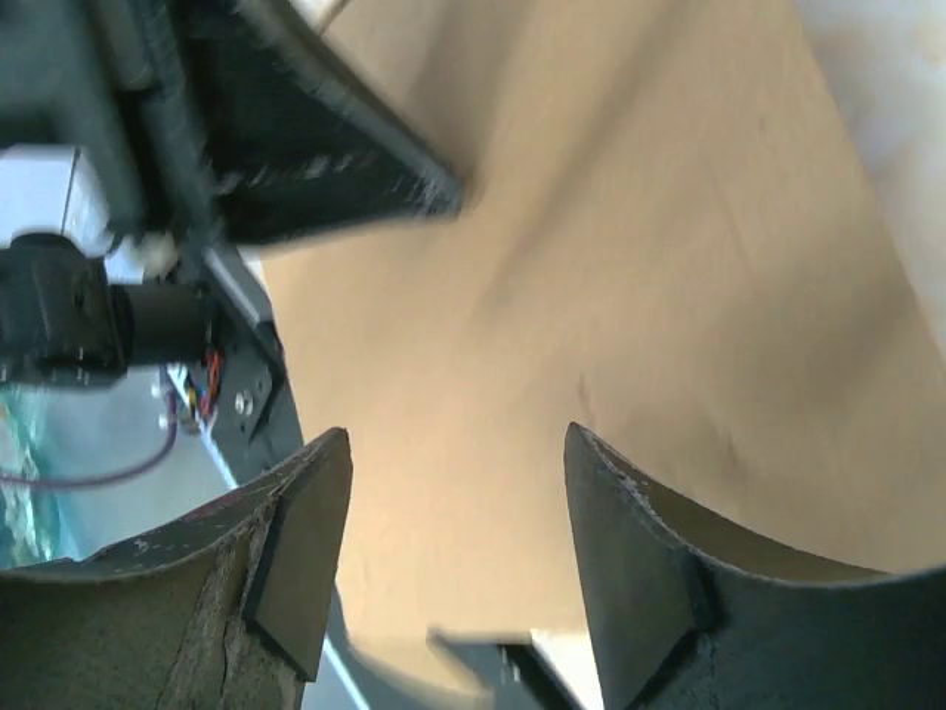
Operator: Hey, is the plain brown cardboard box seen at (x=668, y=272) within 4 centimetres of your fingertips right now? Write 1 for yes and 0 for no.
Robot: 0
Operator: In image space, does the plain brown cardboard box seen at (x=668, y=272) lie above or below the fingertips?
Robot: above
